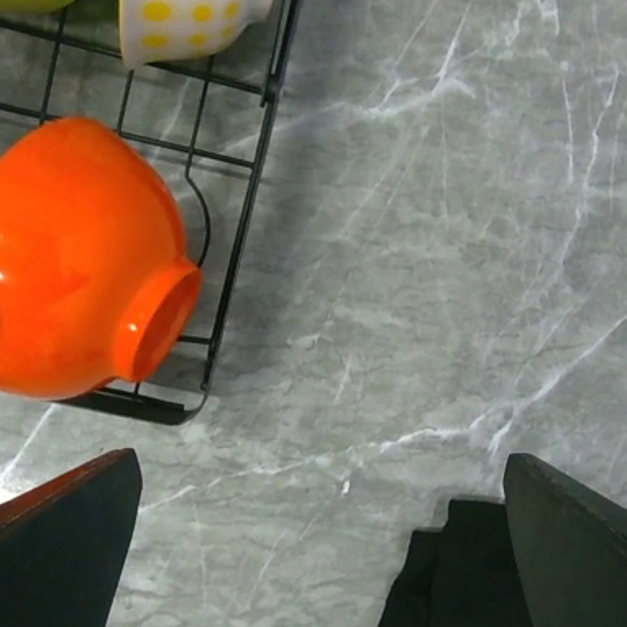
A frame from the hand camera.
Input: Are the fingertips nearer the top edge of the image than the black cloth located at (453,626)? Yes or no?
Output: yes
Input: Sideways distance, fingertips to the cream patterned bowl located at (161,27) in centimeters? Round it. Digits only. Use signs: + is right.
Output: -6
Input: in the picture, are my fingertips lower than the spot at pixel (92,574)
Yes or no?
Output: no
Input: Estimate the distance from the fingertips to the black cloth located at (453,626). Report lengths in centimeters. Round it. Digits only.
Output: 23
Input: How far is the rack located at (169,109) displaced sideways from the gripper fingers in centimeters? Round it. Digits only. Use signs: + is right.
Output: -8
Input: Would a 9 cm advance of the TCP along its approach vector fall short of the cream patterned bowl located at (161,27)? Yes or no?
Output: yes
